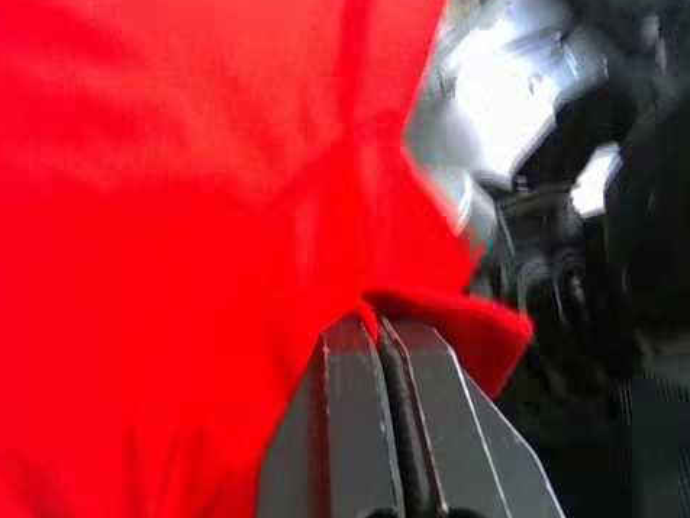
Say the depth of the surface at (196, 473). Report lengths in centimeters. 10.2 centimeters
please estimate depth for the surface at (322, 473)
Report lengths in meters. 0.061 meters
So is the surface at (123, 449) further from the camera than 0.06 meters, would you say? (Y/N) Y
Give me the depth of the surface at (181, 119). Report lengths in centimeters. 14.8 centimeters
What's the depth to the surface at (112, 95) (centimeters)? 14.6 centimeters
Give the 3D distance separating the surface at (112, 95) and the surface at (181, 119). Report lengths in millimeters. 19 millimeters
